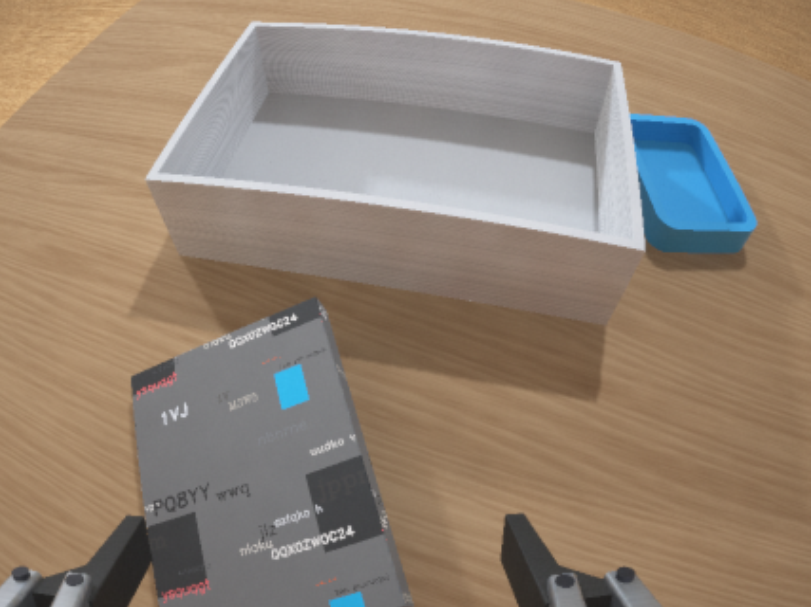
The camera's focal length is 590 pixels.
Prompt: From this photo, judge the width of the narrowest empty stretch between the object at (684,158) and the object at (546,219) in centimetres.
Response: 0.6

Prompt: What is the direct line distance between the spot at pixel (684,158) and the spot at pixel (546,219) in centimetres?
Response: 11.6

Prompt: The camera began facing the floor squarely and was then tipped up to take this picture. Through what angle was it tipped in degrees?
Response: 34

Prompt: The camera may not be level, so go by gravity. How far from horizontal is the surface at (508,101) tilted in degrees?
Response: 90

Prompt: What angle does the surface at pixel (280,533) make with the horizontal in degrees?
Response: 15

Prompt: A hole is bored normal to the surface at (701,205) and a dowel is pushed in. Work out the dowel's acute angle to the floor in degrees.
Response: 90

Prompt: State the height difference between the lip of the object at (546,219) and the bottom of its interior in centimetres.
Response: 5.1

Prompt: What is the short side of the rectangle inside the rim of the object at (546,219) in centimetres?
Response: 13.0

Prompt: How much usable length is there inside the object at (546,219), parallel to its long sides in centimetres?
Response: 20.5

